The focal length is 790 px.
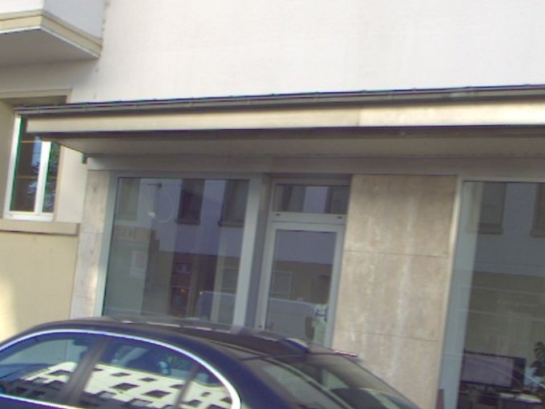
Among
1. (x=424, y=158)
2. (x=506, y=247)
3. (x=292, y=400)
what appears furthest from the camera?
(x=506, y=247)

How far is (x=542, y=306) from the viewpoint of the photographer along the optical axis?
11467 mm

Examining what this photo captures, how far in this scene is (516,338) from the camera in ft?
37.8

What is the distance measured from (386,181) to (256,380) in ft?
13.6

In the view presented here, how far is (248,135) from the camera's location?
736 cm

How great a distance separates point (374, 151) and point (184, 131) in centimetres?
177

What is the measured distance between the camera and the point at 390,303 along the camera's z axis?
286 inches

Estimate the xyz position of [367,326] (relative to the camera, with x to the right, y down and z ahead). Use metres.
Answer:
(0.89, 1.10, 7.37)

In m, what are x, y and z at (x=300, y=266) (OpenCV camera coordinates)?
(0.48, 1.03, 13.50)

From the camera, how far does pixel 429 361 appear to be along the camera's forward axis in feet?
23.0

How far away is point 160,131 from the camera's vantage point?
7.66 m

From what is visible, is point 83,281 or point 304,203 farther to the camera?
point 304,203

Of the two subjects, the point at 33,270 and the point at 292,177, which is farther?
the point at 33,270

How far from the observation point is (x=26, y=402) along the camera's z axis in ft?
14.2

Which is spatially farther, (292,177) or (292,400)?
(292,177)

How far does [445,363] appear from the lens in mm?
7101

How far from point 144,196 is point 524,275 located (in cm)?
569

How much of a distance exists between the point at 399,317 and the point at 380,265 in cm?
51

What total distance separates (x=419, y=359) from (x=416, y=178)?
1.60 metres

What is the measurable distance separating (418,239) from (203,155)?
2539 millimetres

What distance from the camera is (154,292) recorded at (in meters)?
11.1

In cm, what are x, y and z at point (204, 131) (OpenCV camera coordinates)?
(-63, -63, 745)

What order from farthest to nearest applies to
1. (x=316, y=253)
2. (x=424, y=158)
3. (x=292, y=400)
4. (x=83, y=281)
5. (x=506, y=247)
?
(x=316, y=253), (x=506, y=247), (x=83, y=281), (x=424, y=158), (x=292, y=400)
